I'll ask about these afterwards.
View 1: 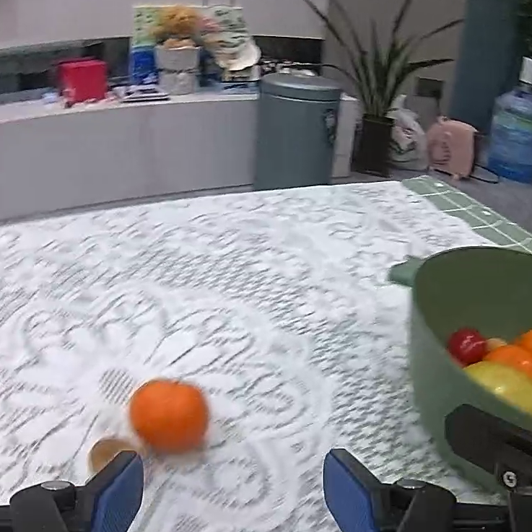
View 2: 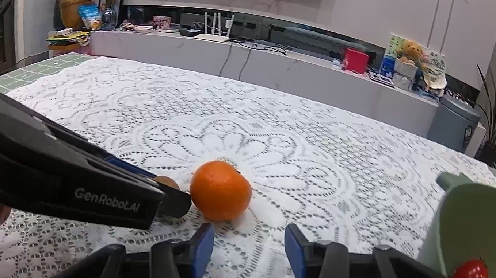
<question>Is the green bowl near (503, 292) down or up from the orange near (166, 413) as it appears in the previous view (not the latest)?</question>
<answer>up</answer>
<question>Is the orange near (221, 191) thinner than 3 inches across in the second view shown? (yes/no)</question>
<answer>yes</answer>
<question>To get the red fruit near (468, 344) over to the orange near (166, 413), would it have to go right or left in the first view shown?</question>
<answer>left</answer>
